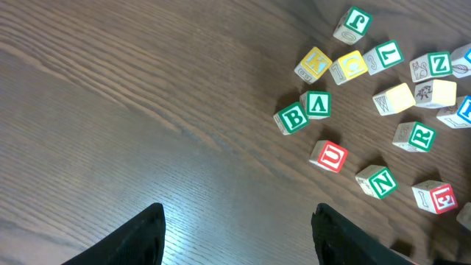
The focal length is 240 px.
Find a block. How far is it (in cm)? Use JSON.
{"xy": [394, 99], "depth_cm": 29.5}
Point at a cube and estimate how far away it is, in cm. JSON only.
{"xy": [434, 194], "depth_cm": 29.0}
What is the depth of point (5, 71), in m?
0.308
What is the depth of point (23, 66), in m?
0.309
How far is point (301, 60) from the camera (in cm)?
29.3
